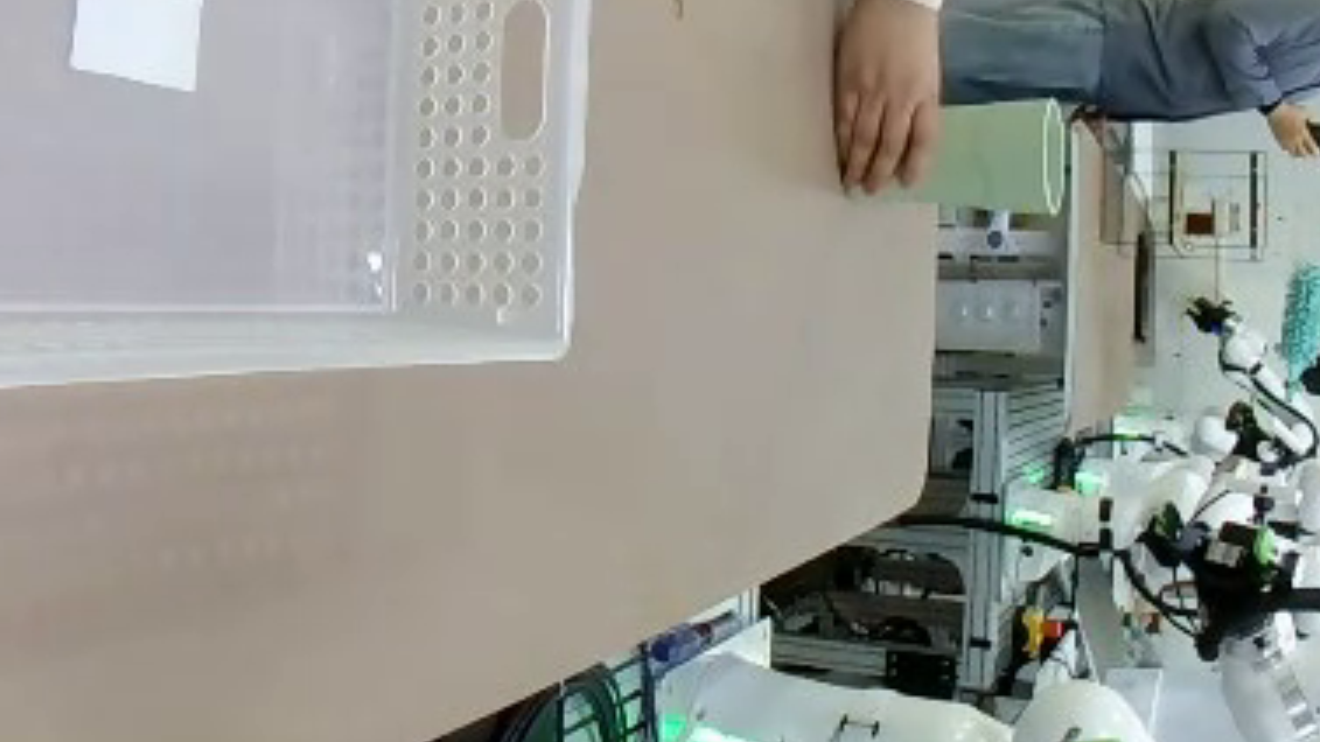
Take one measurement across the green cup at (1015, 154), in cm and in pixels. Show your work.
True size ≈ 9.9 cm
Edge pixels: (936, 148), (1065, 159)
Size in the image = √((1065 − 936)² + (159 − 148)²) = 129 px
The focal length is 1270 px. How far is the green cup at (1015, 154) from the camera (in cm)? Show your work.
Distance from the camera = focal length × true size ÷ size in the image = 1270 × 9.9 ÷ 129 = 97.5 cm
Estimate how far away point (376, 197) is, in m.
0.466
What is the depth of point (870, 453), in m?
0.999
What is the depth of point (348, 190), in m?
0.453
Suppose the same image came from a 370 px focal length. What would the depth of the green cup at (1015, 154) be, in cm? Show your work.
Distance from the camera = focal length × true size ÷ size in the image = 370 × 9.9 ÷ 129 = 28.4 cm
